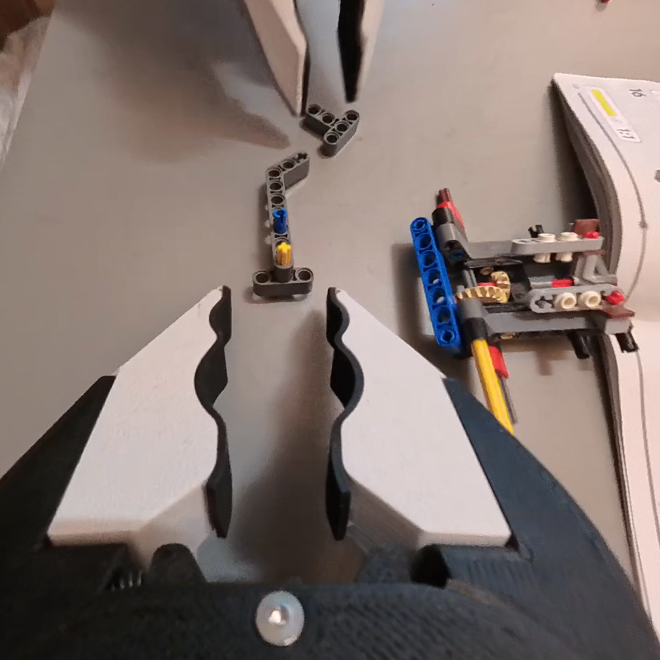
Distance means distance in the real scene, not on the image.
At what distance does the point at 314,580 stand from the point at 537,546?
0.304ft

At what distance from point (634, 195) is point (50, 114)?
0.825ft

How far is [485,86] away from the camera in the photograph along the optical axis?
21.7 centimetres

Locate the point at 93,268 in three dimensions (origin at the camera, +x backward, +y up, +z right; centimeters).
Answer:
(-15.8, 2.5, -9.7)

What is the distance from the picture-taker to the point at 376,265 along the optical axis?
17.6 cm

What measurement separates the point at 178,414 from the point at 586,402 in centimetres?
15.4

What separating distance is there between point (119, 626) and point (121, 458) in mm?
29

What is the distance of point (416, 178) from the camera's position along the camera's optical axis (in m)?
0.19

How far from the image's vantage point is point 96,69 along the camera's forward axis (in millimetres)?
190

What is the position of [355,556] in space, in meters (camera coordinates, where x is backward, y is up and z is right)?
(-0.139, -0.075, 0.007)

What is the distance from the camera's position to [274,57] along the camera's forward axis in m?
0.16

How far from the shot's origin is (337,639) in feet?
0.16

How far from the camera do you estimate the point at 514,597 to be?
5.9 centimetres

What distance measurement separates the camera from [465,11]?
0.768 feet

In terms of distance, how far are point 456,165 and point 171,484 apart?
7.34 inches

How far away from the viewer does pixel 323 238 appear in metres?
0.18

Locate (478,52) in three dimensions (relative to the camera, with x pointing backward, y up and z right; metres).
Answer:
(-0.225, 0.143, 0.074)
